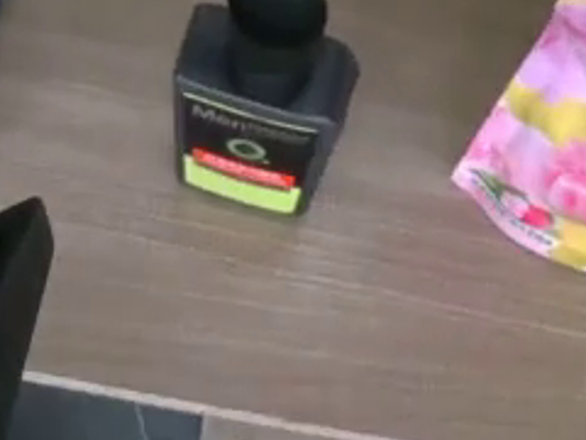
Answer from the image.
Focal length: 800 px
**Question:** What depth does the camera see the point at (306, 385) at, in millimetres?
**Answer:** 354

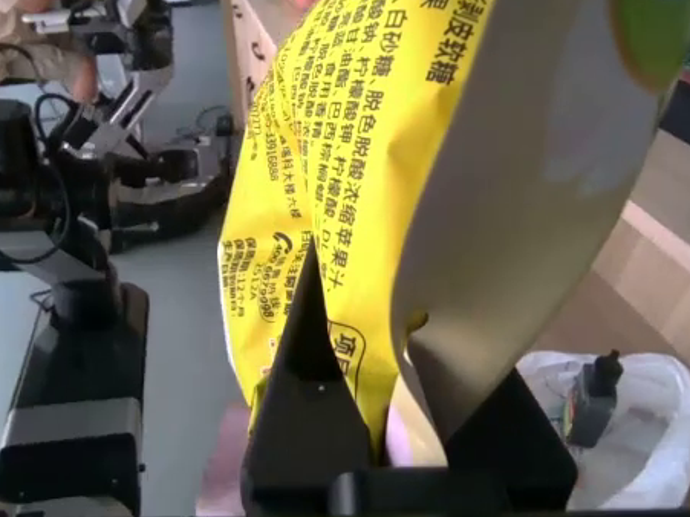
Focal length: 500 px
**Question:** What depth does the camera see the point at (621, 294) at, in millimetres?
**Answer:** 848

